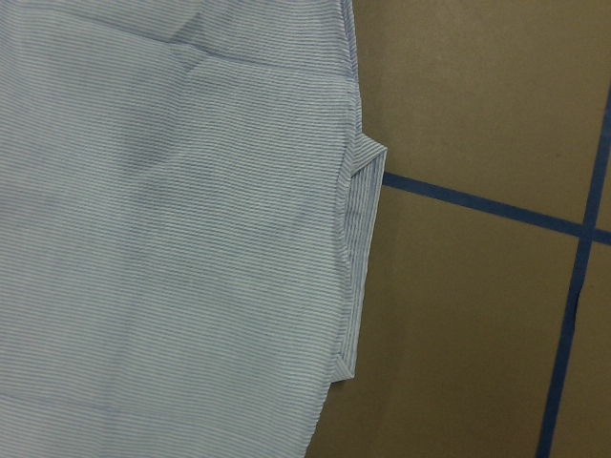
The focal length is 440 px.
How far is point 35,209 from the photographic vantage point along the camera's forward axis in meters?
0.30

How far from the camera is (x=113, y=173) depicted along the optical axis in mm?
304

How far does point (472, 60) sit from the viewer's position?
0.34 metres

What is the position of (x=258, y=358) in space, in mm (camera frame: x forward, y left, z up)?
(294, 32, -87)

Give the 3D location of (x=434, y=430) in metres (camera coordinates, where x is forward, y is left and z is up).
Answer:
(0.307, -0.089, -0.142)

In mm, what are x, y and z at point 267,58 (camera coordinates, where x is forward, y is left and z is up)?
(322, 28, 123)

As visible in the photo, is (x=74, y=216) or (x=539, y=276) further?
(x=539, y=276)

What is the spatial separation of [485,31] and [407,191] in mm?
140

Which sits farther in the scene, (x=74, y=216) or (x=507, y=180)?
(x=507, y=180)

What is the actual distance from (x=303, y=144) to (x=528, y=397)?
0.24 meters

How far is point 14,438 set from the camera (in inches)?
11.13

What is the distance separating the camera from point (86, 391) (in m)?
0.29

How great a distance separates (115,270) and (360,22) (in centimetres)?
25.2

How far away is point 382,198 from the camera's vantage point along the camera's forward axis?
1.055ft

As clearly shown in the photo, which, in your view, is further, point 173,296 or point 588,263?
point 588,263

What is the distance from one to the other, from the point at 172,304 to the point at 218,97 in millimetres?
148

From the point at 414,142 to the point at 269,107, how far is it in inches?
4.30

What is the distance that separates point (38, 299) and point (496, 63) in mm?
368

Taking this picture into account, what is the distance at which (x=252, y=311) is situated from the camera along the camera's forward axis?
0.30m

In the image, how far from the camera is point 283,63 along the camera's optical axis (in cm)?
32.1

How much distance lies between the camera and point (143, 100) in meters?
0.31
